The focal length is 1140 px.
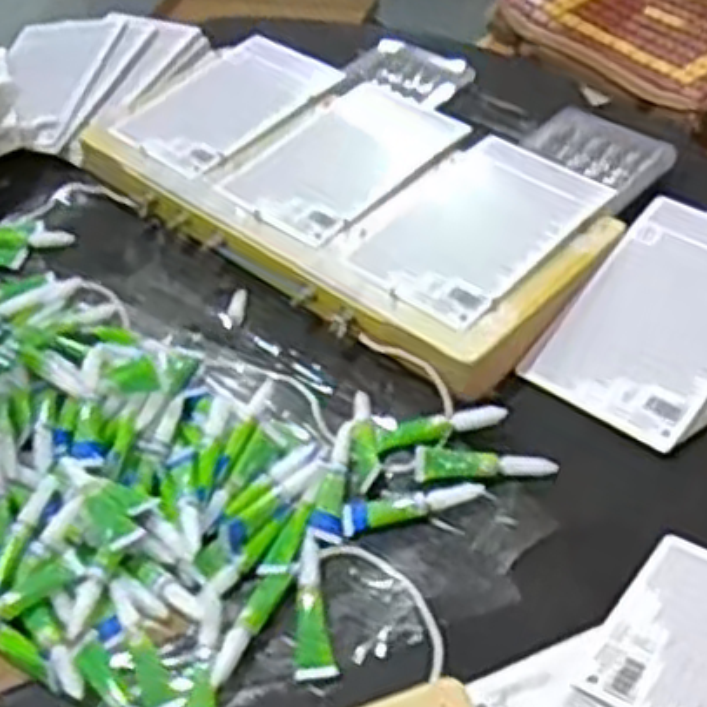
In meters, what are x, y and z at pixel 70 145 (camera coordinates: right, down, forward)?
(-0.233, -0.172, 0.941)

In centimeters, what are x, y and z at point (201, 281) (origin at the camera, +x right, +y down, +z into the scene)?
(-11.2, -5.3, 83.7)

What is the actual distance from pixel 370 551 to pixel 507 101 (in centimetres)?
45.2

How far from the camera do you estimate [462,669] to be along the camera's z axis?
1.961ft

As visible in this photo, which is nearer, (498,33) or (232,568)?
(232,568)

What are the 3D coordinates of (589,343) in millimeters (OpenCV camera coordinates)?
(150, -6, 720)

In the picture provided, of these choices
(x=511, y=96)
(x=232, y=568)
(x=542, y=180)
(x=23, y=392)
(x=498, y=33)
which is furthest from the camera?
(x=498, y=33)

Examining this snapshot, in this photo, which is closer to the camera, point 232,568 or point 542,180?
point 232,568

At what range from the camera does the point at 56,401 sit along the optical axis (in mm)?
723

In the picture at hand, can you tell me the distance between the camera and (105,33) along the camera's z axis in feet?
3.355

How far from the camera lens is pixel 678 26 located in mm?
1271

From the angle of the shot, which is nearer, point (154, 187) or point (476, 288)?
point (476, 288)

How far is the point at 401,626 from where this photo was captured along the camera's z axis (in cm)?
62.0

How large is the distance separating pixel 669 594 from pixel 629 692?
0.209 feet

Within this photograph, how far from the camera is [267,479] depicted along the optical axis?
680mm

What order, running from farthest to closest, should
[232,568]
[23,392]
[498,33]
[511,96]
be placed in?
[498,33] → [511,96] → [23,392] → [232,568]

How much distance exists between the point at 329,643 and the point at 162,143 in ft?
1.479

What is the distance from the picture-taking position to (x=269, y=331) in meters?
0.785

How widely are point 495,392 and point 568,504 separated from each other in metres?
0.094

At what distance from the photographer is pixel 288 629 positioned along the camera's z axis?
0.624 m

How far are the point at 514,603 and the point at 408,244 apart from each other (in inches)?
10.50

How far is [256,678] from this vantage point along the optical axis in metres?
0.611
